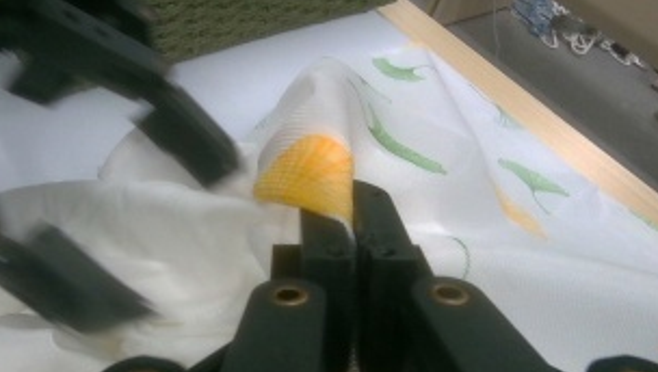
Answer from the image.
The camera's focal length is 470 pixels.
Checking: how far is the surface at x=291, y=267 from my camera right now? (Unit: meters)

roughly 0.086 m

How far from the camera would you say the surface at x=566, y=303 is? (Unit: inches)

roughly 11.1 in

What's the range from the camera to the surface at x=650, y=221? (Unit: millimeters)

roughly 410 mm

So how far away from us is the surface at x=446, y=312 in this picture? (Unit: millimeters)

roughly 67 mm

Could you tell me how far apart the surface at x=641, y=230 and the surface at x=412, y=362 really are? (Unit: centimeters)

roughly 39.7 cm

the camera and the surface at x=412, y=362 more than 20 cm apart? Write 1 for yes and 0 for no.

0

